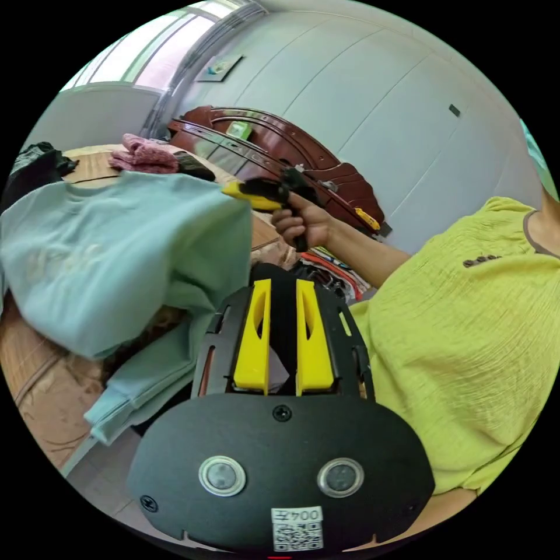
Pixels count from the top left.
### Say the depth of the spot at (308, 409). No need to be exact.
about 47 mm

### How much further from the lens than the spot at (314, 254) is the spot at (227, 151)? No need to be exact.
about 173 mm

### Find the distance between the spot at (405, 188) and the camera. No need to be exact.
about 1050 mm

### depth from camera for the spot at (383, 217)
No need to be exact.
about 1204 mm

